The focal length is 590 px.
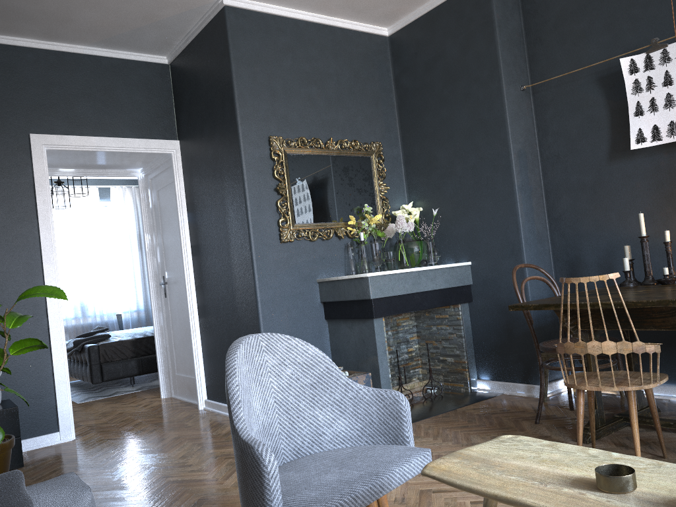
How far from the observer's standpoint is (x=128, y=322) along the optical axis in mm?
9064

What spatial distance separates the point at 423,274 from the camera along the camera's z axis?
4.13 metres

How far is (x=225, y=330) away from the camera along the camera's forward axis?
14.8ft

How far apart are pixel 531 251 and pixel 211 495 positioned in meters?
2.61

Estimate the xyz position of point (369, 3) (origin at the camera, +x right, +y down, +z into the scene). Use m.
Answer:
(0.24, -1.96, 4.43)

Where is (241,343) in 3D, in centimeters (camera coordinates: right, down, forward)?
(-29, 25, 179)

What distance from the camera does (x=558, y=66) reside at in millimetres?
4028

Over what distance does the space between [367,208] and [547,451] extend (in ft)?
11.2

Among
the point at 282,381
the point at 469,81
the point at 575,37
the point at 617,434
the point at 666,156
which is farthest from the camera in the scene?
the point at 469,81

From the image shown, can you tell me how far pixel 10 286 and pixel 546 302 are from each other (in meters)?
3.61

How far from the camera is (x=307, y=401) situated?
1912mm

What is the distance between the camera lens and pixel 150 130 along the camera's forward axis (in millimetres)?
4873

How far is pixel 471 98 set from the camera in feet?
14.1

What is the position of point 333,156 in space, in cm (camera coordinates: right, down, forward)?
(-4, -81, 449)

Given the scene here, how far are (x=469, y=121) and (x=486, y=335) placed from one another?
1.59 metres

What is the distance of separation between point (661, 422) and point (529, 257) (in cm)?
141

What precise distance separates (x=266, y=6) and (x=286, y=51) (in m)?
0.34

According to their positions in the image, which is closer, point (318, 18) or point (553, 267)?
point (553, 267)

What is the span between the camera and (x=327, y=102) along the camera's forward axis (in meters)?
4.53

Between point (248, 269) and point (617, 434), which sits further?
point (248, 269)

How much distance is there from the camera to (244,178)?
406 centimetres

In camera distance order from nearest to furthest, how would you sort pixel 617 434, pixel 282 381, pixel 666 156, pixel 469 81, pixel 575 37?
pixel 282 381, pixel 617 434, pixel 666 156, pixel 575 37, pixel 469 81

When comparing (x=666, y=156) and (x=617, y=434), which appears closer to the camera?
(x=617, y=434)
